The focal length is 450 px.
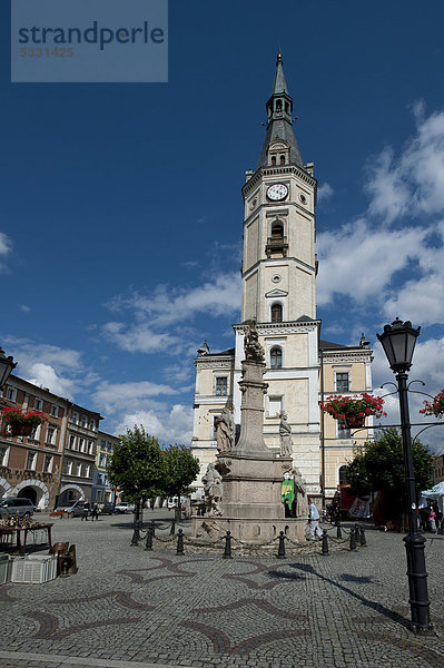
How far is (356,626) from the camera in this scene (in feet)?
21.6

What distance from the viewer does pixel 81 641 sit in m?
5.81

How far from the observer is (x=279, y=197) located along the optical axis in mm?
43688

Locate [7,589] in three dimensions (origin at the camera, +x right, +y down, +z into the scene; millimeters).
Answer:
(-4066, 4835, 8461)

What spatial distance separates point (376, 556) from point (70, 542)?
1105cm

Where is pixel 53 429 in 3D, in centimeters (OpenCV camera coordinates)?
(-1622, 918, 4312)

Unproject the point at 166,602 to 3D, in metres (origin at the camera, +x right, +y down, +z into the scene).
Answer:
(-0.96, 4.64, 7.71)

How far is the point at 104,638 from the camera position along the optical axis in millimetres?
5938

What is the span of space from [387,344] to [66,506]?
38.3 meters

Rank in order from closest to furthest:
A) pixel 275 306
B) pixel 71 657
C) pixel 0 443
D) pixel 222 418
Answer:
1. pixel 71 657
2. pixel 222 418
3. pixel 0 443
4. pixel 275 306

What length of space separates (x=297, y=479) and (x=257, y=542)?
3886 mm

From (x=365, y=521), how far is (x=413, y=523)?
2986cm

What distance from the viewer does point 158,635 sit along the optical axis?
6082 mm

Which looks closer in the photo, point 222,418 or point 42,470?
point 222,418

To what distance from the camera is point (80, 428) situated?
159 feet

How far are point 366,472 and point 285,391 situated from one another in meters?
11.2

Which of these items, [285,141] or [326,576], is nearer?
[326,576]

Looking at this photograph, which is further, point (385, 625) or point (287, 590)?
point (287, 590)

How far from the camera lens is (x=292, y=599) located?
8.05 m

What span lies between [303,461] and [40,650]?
3280cm

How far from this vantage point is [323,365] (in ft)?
142

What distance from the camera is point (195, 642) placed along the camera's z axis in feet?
19.1

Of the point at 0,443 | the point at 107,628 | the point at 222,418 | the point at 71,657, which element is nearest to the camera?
the point at 71,657
